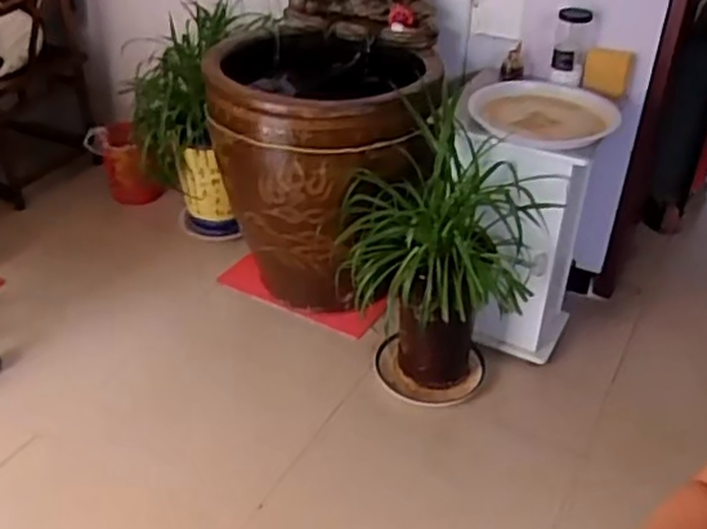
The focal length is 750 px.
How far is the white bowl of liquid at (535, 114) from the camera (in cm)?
172.8
